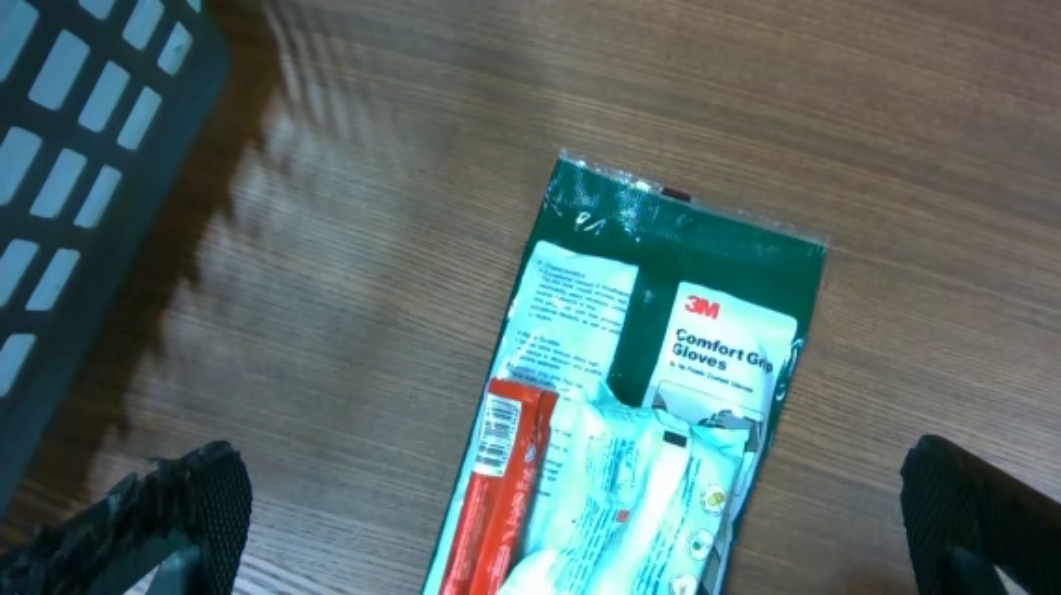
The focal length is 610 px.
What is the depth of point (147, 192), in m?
0.280
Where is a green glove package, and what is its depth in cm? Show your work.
Pixel: (656, 324)
Opposite edges: (493, 361), (765, 447)
Size in the image = sqrt((765 - 493)^2 + (447 - 361)^2) = 285 px
Real size: about 13.4 cm
Distance = focal length * real size / size in the image = 610 * 13.4 / 285 = 28.7 cm
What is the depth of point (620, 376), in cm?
28.6
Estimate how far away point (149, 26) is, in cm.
23.9
